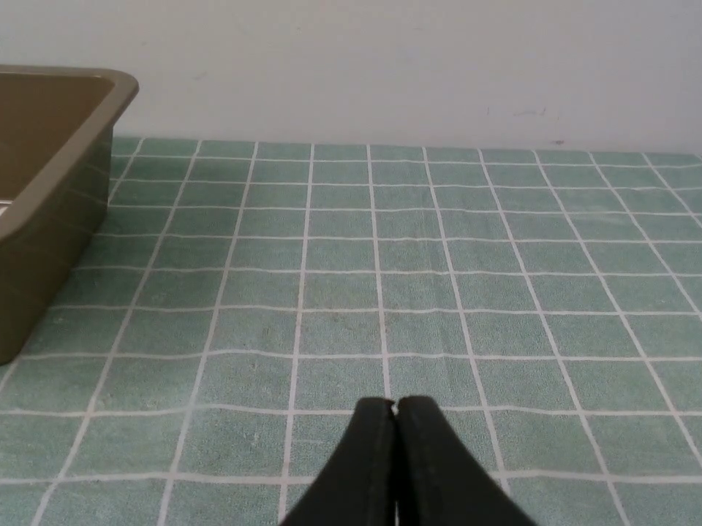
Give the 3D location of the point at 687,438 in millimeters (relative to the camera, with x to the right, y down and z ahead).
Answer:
(162, 85, 314)

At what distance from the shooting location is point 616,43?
0.54 meters

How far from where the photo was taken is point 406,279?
16.52 inches

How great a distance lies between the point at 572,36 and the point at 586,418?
347 mm

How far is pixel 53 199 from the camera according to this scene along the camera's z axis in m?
0.31

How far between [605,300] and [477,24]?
0.26 m

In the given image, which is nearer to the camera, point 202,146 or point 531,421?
point 531,421

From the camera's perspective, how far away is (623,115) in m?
0.58

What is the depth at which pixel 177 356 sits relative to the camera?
14.04 inches

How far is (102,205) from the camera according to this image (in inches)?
17.69

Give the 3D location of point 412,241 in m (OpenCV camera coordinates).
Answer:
(0.042, -0.015, 0.457)

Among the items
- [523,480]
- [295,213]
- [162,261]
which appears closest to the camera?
[523,480]

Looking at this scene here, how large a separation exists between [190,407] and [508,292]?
20.2 cm

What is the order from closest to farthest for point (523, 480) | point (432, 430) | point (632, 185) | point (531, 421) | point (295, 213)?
point (432, 430) < point (523, 480) < point (531, 421) < point (295, 213) < point (632, 185)

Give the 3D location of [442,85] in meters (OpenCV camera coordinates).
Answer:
(0.078, -0.151, 0.564)

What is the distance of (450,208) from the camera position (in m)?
0.50

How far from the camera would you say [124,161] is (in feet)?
1.80

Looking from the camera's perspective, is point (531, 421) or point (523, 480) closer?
point (523, 480)

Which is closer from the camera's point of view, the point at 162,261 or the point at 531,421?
the point at 531,421

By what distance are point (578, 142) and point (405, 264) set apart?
0.844 ft

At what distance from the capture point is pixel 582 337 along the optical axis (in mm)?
375

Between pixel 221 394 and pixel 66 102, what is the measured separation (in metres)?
0.24

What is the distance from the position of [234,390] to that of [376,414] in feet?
0.79
